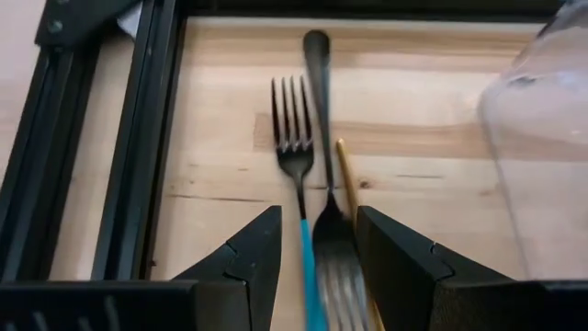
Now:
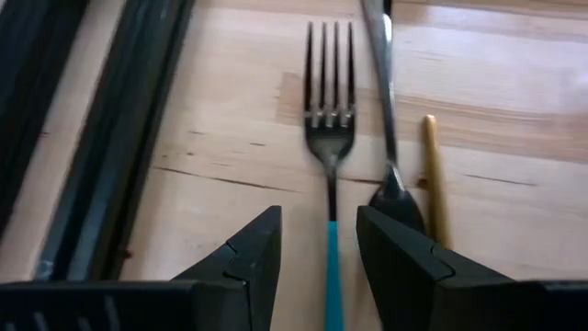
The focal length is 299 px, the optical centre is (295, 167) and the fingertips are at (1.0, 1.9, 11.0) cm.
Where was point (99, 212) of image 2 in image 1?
[132, 234]
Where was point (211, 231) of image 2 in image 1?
[214, 240]
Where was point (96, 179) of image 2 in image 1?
[126, 210]
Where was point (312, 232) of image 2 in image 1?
[290, 233]
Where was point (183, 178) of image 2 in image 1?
[188, 201]
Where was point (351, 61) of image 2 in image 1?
[305, 102]
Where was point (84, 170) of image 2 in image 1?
[116, 203]
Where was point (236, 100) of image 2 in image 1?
[222, 137]
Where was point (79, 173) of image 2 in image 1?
[113, 206]
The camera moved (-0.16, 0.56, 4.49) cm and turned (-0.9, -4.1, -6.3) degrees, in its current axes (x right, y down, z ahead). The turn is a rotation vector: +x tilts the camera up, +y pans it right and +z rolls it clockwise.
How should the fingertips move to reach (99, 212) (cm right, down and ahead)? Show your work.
In image 1: (132, 234)
Lens distortion: small
With the camera's turn undone = (132, 234) rotated by (0.9, 4.1, 6.3) degrees = (153, 210)
Disparity in x = 153 − 99 = 54 px
Pixels from centre = 153 − 295 = -142 px
Depth = (focal length × move right − pixels from centre × move ahead) ÷ disparity = (299 × (-0.16) − (-142) × 4.49) ÷ 54 = (-47.84 − (-637.58)) ÷ 54 = 589.74 ÷ 54 = 10.9 cm
Right of the camera ≈ -7.3 cm
Down from the camera ≈ 1.7 cm
Offset = (right, down, depth) − fingertips = (-7.3, 1.7, 10.9) − (1.0, 1.9, 11.0) = (-8.3, -0.2, -0.1) cm
Would closing now pinch that exact spot? no
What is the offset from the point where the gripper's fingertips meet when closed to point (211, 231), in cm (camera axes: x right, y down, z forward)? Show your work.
In image 1: (214, 240)
Lens distortion: small
With the camera's turn undone = (214, 240) rotated by (0.9, 4.1, 6.3) degrees = (230, 226)
Disparity in x = 230 − 211 = 19 px
Pixels from centre = 230 − 295 = -65 px
Depth = (focal length × move right − pixels from centre × move ahead) ÷ disparity = (299 × (-0.16) − (-65) × 4.49) ÷ 19 = (-47.84 − (-291.85)) ÷ 19 = 244.01 ÷ 19 = 12.8 cm
Right of the camera = (x − centre x) × depth ÷ focal length = (211 − 295) × 12.8 ÷ 299 = -3.6 cm
Down from the camera = (y − centre y) × depth ÷ focal length = (231 − 167) × 12.8 ÷ 299 = 2.7 cm
Offset = (right, down, depth) − fingertips = (-3.6, 2.7, 12.8) − (1.0, 1.9, 11.0) = (-4.6, 0.8, 1.8) cm
Would closing now pinch that exact spot? maybe
